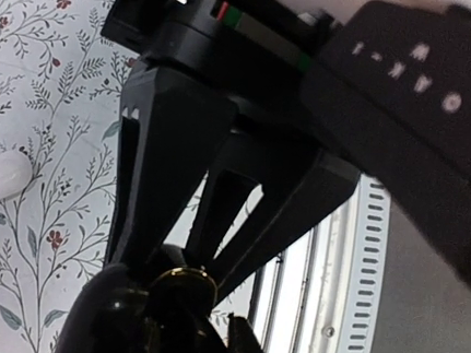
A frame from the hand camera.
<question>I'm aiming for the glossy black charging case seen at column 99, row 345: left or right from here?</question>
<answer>Left</answer>
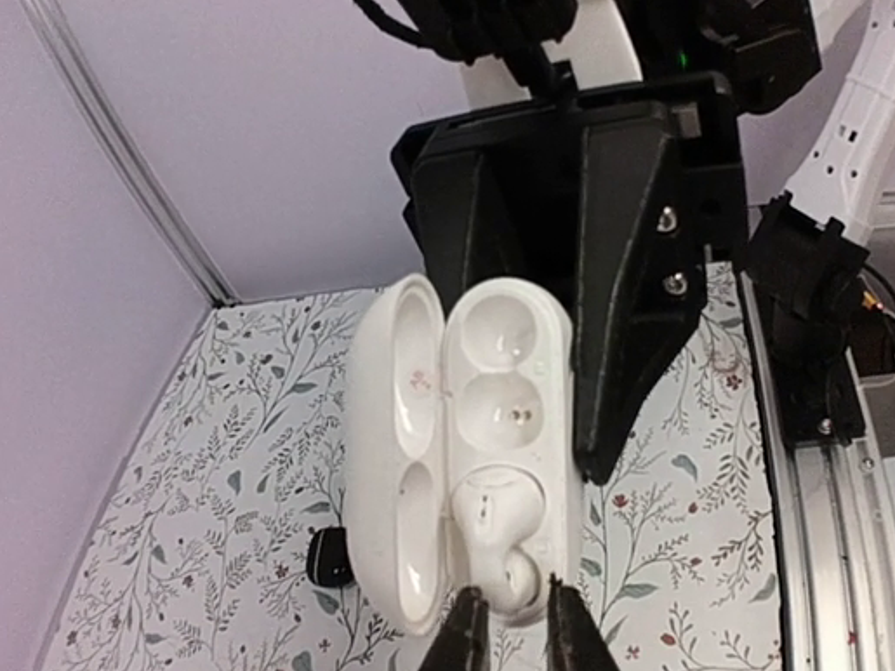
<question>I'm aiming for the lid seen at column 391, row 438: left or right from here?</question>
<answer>Left</answer>
